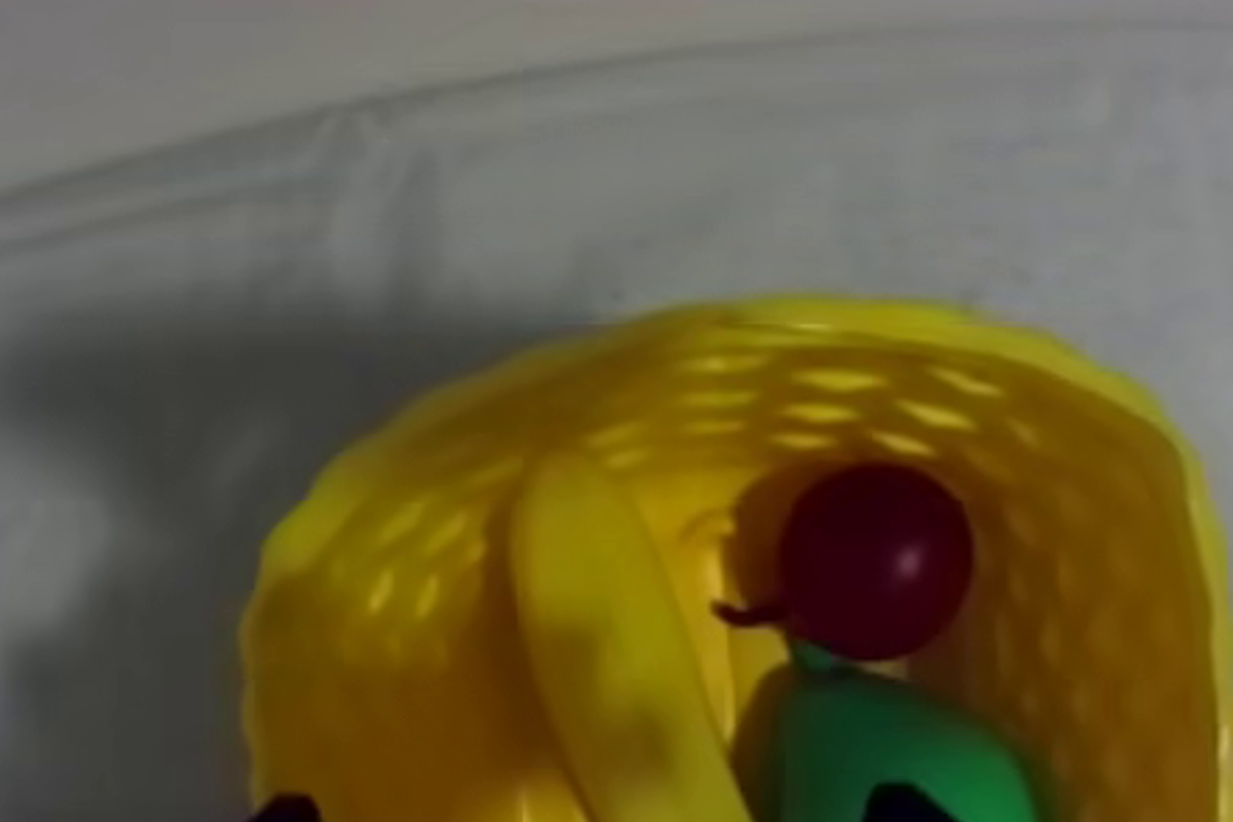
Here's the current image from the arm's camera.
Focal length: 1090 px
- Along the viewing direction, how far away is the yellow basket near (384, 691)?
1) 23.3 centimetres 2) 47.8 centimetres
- 1)
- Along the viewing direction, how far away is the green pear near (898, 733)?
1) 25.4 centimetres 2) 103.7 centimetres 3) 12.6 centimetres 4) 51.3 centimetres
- 1)
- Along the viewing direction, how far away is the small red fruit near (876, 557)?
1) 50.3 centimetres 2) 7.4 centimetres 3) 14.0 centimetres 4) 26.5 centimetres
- 4)
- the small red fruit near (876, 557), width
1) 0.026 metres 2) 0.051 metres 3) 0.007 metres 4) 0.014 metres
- 2)
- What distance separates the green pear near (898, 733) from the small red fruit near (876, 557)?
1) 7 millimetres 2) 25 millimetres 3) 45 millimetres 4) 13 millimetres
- 3)
